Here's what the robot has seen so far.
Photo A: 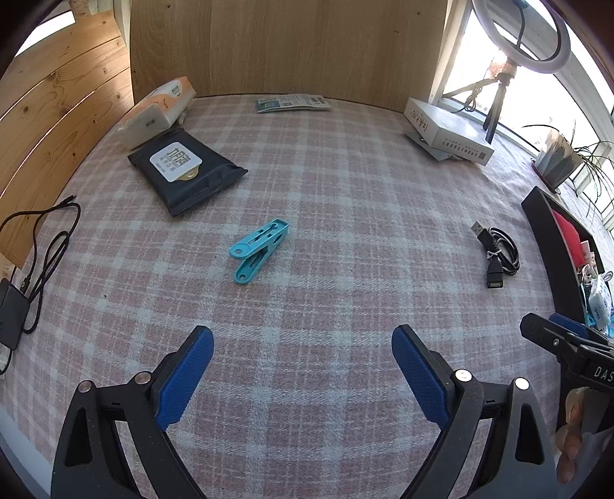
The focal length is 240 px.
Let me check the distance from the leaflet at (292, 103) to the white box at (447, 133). 21.3 centimetres
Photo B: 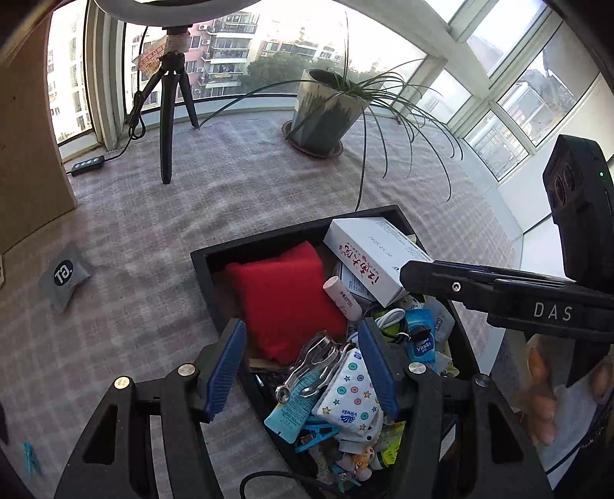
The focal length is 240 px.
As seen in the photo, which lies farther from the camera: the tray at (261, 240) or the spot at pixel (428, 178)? The spot at pixel (428, 178)
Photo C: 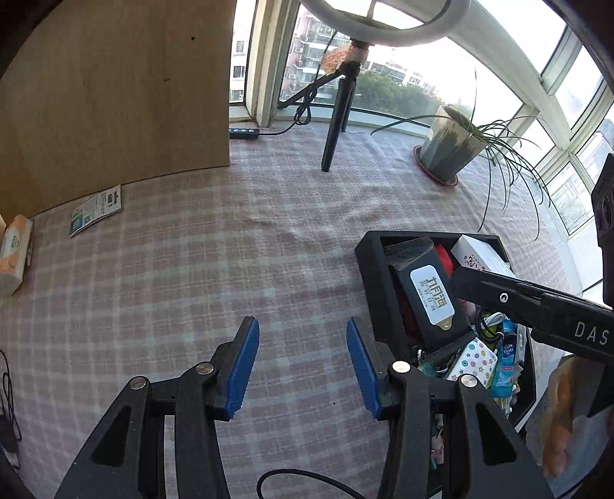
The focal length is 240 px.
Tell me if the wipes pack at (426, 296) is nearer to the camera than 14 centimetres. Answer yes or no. No
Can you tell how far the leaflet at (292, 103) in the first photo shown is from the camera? 28.0 centimetres
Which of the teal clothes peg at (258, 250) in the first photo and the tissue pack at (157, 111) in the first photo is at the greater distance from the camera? The tissue pack
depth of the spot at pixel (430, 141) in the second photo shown 70.8 centimetres
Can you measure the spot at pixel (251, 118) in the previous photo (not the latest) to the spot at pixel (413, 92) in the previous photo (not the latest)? 55.4 centimetres
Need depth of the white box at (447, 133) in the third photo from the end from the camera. 22.5 centimetres
